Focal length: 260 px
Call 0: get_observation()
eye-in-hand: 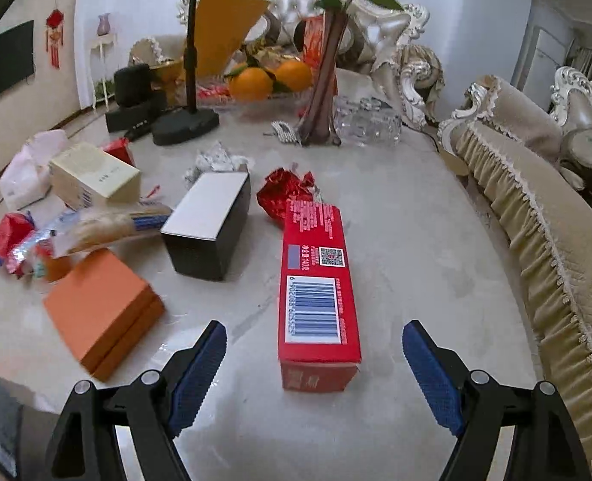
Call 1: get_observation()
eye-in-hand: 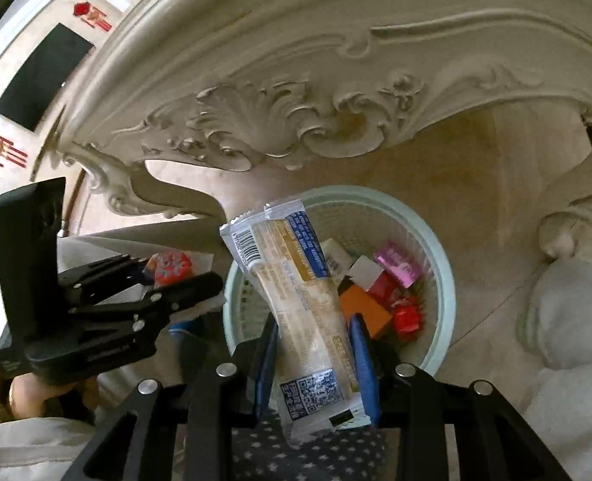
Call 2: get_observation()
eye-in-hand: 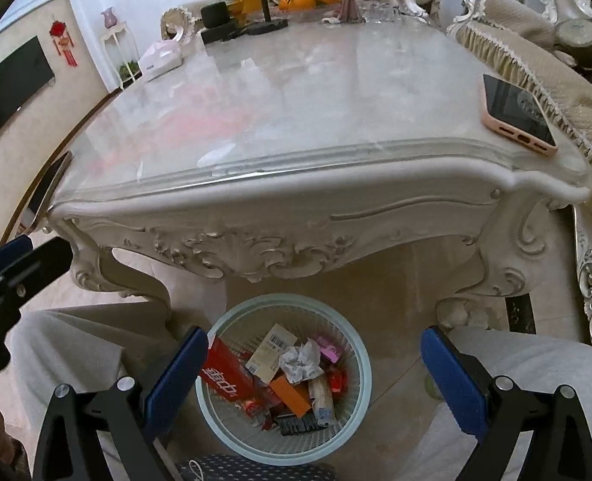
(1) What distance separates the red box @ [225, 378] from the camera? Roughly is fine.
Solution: Seen from the camera, the red box @ [225, 378] lies at a depth of 0.32 m.
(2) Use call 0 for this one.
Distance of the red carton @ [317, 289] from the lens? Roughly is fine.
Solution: The camera sees the red carton @ [317, 289] at a depth of 0.12 m.
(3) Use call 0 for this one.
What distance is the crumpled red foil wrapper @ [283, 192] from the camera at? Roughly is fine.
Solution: The distance from the camera to the crumpled red foil wrapper @ [283, 192] is 0.21 m.
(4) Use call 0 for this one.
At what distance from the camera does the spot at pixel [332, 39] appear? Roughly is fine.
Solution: The spot at pixel [332, 39] appears at a camera distance of 0.26 m.
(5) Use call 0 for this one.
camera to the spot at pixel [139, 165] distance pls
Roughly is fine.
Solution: The picture puts the spot at pixel [139, 165] at a depth of 0.29 m.
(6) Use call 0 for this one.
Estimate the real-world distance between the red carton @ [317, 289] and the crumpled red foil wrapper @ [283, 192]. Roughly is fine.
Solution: Measured in 3D, the distance from the red carton @ [317, 289] to the crumpled red foil wrapper @ [283, 192] is 0.11 m.
